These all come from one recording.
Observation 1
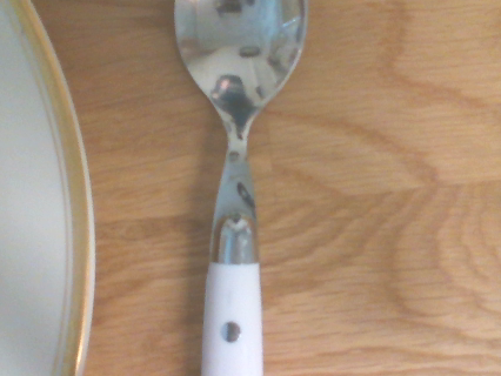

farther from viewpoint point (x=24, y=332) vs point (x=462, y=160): Point (x=462, y=160)
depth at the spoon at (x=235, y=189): 7 inches
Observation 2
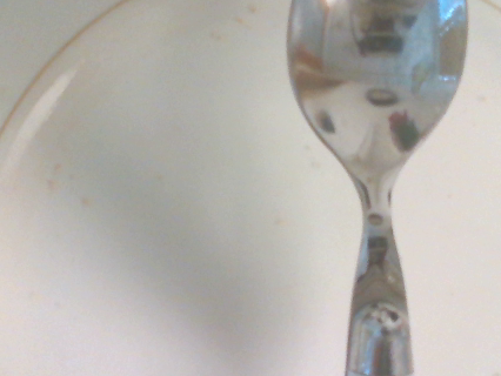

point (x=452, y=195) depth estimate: 8 inches
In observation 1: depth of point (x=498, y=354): 8 inches
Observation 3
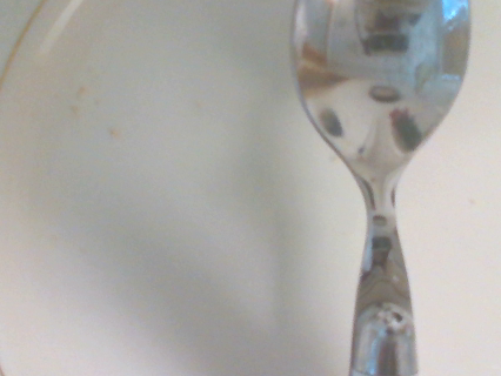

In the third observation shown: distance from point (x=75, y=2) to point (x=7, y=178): 2 inches
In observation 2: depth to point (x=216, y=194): 8 inches
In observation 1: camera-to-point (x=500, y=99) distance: 8 inches
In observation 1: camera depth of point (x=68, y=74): 8 inches
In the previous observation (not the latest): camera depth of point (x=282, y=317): 8 inches
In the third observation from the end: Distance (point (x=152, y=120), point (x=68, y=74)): 1 inch
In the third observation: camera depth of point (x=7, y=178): 7 inches
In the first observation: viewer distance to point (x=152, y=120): 8 inches
